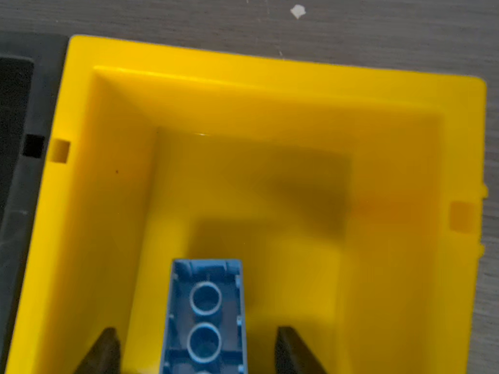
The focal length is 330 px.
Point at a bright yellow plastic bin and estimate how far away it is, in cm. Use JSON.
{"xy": [305, 170], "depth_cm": 16.4}
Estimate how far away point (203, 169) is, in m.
0.17
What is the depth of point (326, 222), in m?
0.16
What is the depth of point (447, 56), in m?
0.17
